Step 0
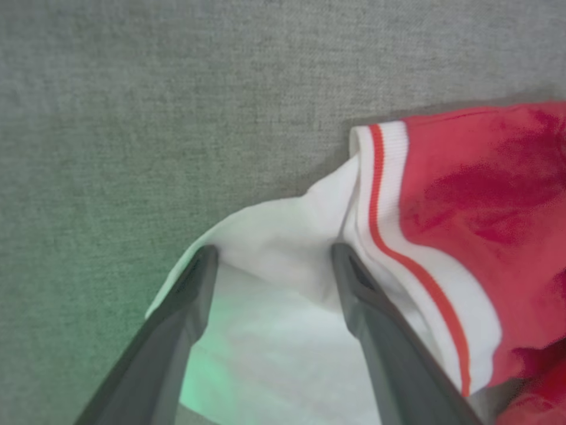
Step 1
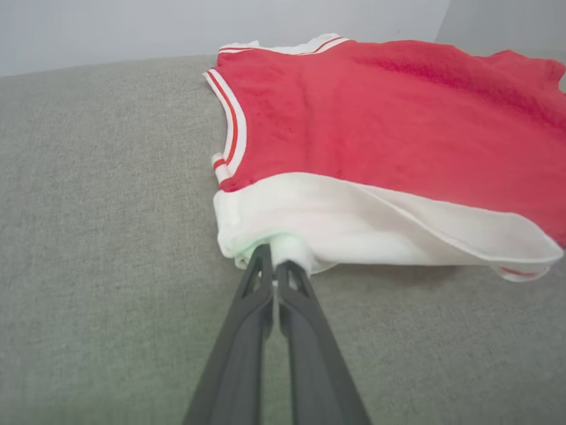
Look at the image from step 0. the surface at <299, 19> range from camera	86 millimeters.
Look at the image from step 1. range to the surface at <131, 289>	155 millimeters.
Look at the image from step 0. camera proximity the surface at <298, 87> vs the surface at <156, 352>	The surface at <156, 352>.
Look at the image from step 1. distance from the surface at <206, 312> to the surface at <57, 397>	76 millimeters.
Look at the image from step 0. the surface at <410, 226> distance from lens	100 millimeters.
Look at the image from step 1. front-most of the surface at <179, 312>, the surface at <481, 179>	The surface at <179, 312>.
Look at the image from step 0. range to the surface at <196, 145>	86 millimeters.
